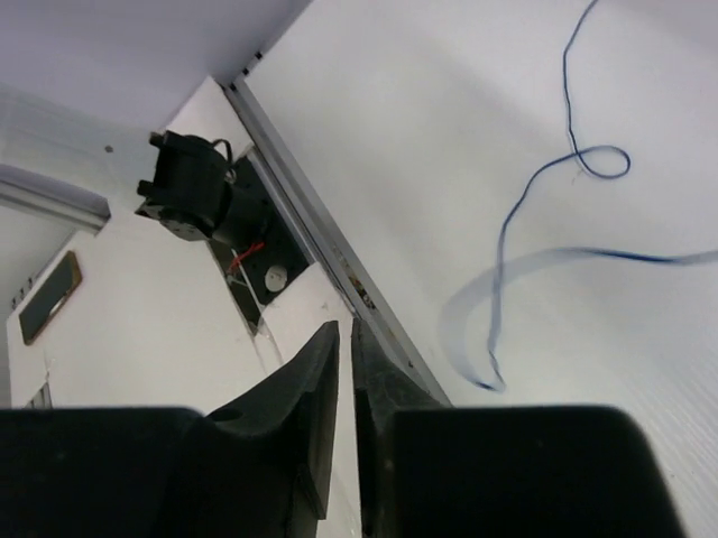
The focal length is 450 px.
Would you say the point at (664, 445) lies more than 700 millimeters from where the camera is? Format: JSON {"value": false}
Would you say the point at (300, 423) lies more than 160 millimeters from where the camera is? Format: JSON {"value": false}
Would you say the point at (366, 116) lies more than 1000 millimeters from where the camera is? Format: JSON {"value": false}
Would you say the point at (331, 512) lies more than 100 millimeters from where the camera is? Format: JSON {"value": false}
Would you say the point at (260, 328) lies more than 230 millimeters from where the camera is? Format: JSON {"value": true}
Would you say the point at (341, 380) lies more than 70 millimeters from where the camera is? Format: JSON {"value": true}
